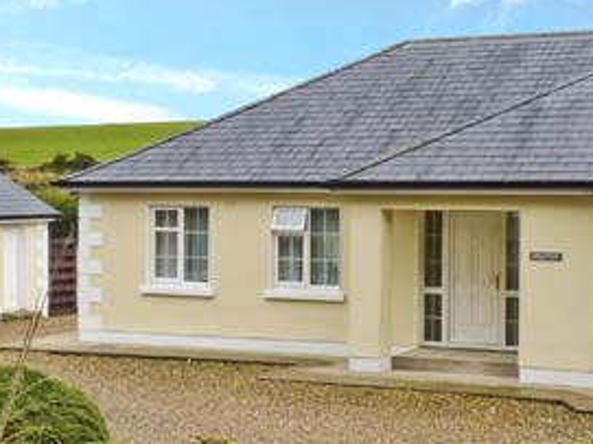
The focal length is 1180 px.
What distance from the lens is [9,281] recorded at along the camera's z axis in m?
25.3

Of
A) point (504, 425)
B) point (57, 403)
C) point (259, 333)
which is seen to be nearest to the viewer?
point (57, 403)

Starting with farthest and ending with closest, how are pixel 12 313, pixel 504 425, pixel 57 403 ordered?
pixel 12 313 > pixel 504 425 > pixel 57 403

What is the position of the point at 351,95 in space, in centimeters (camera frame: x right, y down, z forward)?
(94, -220, 2033)

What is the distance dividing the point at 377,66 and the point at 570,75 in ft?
11.8

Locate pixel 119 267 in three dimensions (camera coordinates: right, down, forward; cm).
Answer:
(-292, 76, 1930)

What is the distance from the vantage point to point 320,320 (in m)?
18.1

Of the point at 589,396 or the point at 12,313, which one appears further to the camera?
the point at 12,313

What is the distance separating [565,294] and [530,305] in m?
0.48

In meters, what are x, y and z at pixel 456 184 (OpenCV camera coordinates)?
(2.11, -0.50, 15.65)

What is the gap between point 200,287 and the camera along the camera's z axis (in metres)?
18.7

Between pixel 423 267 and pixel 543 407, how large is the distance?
3966mm

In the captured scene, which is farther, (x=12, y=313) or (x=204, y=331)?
(x=12, y=313)

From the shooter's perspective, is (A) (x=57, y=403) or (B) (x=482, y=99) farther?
(B) (x=482, y=99)

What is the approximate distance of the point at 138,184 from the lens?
18.7m

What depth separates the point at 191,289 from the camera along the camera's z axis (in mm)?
18769

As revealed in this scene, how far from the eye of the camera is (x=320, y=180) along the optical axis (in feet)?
57.6

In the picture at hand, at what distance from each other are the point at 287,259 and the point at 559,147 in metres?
4.64

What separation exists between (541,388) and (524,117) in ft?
13.4

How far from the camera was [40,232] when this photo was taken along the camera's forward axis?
1034 inches

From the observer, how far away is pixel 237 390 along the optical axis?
15619mm

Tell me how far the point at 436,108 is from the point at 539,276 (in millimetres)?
4409

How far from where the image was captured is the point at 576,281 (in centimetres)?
1557
